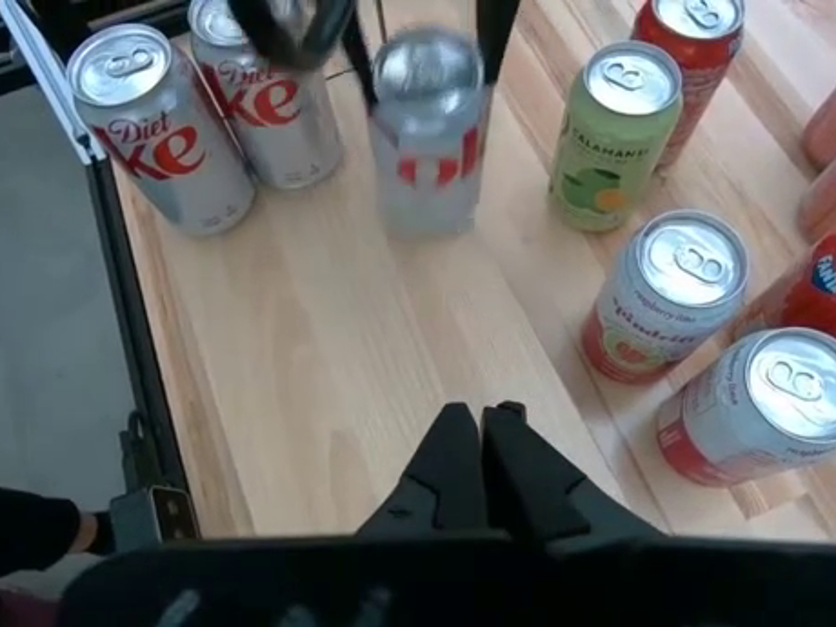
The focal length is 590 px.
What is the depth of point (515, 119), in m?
0.480
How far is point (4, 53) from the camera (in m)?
0.504
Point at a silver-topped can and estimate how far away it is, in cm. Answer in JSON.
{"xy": [667, 300], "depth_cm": 28.7}
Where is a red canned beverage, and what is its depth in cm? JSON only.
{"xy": [769, 409], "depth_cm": 26.4}
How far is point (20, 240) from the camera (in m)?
1.505
